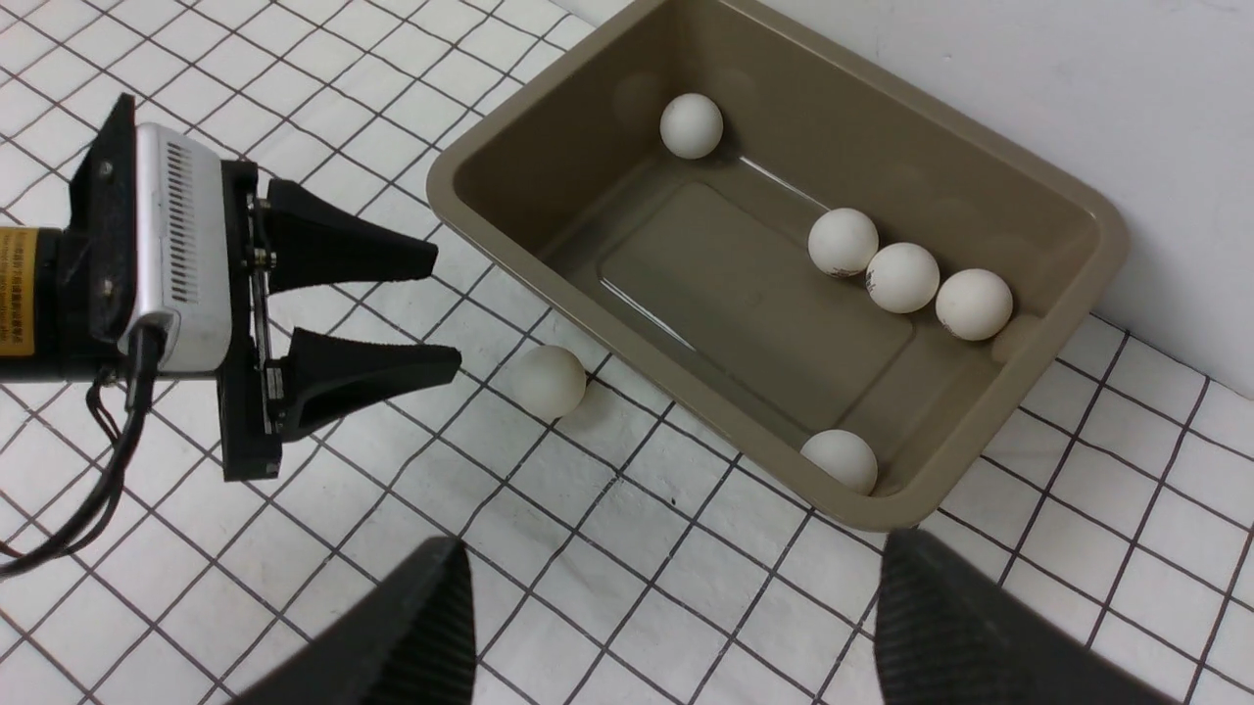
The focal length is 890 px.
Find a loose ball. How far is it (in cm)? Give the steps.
Position in the image: (548, 383)
Endpoints: (522, 355), (575, 408)
Size in the image = √((575 − 522)² + (408 − 355)²) = 75 px
True size ≈ 4.1 cm
Distance = focal length × true size ÷ size in the image = 890 × 4.1 ÷ 75 = 48.7 cm
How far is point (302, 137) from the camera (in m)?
0.588
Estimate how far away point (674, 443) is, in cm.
48.4
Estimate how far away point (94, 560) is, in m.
0.454
